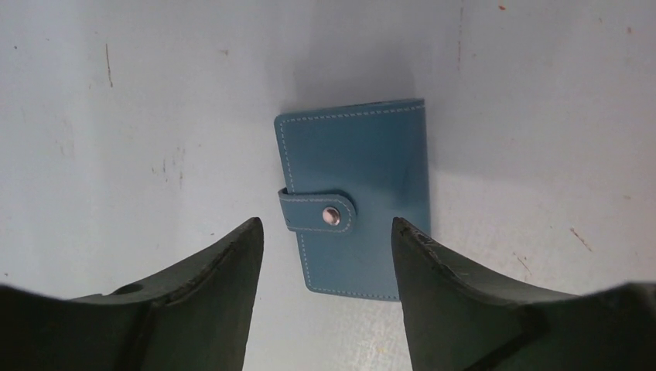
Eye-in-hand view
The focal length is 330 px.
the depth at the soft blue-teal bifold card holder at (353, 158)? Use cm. 16.2cm
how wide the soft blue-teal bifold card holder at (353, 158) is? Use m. 0.077m
